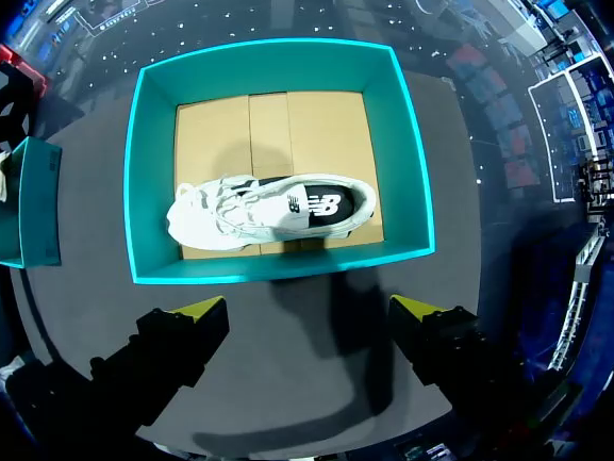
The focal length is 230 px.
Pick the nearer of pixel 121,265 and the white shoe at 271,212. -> the white shoe at 271,212
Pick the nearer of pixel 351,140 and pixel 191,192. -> pixel 191,192
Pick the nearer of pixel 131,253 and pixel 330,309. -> pixel 131,253
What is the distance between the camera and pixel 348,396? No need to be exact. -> ~39 cm
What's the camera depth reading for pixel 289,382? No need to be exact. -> ~37 cm
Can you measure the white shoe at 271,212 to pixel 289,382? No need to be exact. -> ~34 cm
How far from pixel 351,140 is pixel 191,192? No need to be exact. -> ~28 cm
